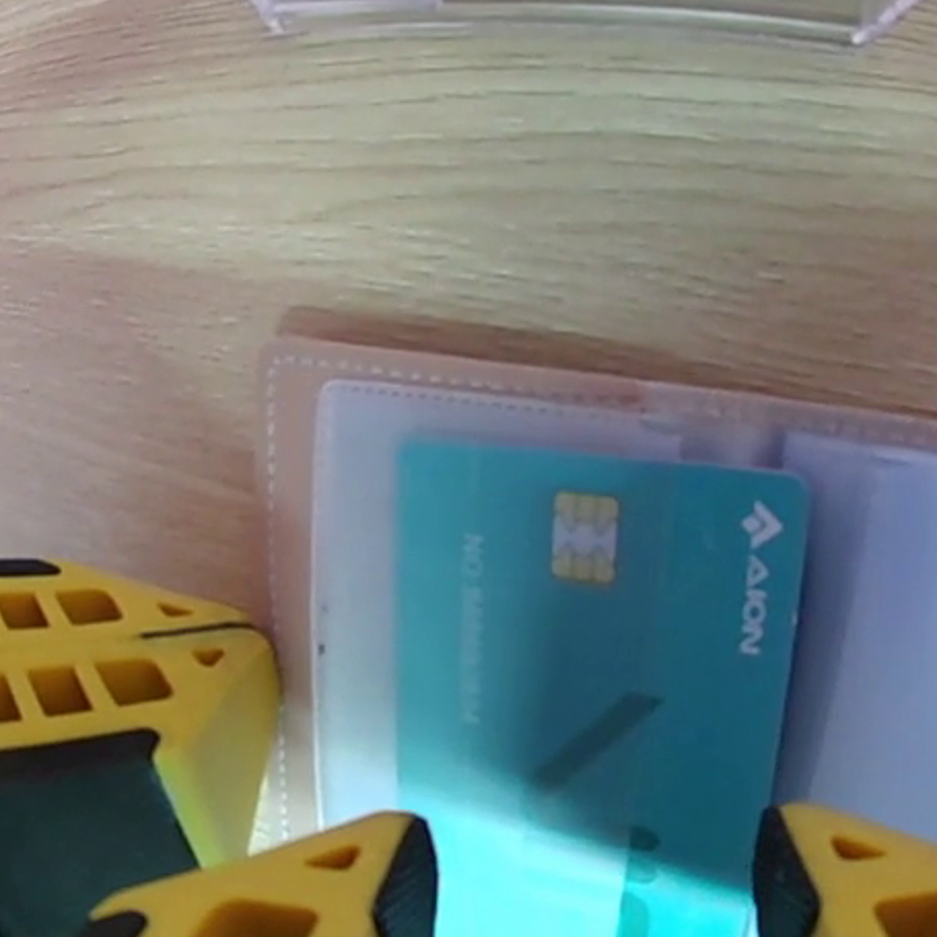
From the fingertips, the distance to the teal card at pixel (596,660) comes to 1 in.
